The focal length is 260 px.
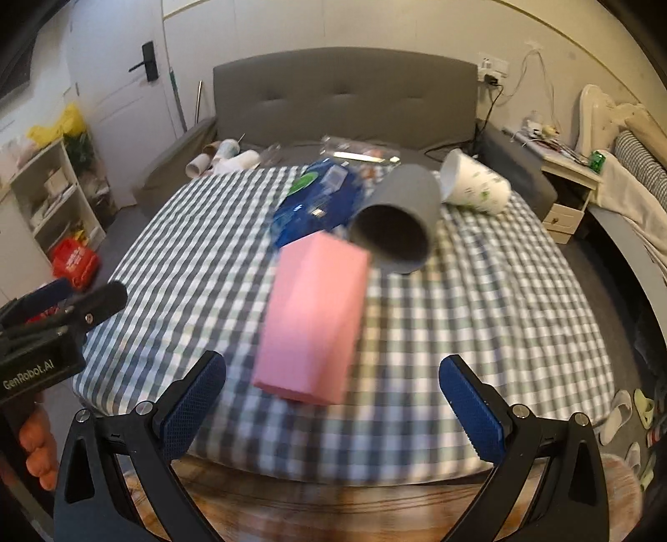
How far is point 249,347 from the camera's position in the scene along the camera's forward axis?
7.24 inches

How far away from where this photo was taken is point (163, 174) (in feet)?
2.34

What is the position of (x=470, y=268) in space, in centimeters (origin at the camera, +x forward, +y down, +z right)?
(23.0, -1.1, 13.6)

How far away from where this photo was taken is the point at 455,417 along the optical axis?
0.14 m

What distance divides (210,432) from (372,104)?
111.4 cm

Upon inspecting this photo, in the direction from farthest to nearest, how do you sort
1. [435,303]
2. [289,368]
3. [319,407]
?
1. [435,303]
2. [319,407]
3. [289,368]

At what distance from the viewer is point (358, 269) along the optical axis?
0.526 feet

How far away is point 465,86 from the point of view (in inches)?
29.20

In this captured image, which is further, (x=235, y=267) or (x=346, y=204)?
(x=235, y=267)

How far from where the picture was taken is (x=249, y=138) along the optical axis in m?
0.99

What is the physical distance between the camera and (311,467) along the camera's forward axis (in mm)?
126

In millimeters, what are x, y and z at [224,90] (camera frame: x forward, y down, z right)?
(838, -844, -487)

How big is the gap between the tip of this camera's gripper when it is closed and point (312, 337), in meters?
0.01

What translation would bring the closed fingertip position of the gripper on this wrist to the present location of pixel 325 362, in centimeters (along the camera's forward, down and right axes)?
(0.2, 0.7, -0.5)

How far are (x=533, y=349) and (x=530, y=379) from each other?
30mm

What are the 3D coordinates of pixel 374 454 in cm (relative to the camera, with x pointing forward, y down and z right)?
(13.1, 10.7, 2.5)

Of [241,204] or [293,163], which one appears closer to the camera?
[241,204]

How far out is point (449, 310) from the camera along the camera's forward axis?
19.9cm

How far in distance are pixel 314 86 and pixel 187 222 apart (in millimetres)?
894

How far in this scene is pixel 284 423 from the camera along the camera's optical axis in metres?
0.15

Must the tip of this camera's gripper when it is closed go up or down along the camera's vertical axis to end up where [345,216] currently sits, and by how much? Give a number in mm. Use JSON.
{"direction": "up", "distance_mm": 87}

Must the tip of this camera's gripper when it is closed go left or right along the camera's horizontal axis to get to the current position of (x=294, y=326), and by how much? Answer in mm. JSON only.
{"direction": "left", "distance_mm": 23}

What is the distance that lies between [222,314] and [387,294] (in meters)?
0.14

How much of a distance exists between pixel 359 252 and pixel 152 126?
161.4 centimetres

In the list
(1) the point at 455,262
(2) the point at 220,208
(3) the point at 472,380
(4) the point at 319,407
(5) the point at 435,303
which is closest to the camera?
(3) the point at 472,380

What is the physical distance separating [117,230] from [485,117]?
2256 mm

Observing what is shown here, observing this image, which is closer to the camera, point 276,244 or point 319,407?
point 319,407
